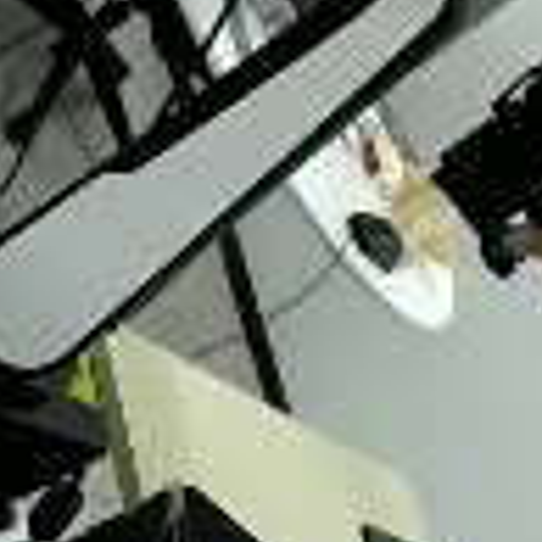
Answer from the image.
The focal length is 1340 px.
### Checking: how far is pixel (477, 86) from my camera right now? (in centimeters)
~306.0 centimeters

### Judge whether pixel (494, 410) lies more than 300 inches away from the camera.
no

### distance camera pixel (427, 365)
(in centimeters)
~301.8 centimeters

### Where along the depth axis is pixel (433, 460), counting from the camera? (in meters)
~2.960 meters

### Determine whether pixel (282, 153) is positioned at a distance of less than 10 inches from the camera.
no

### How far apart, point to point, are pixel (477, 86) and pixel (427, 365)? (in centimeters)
~63.5 centimeters

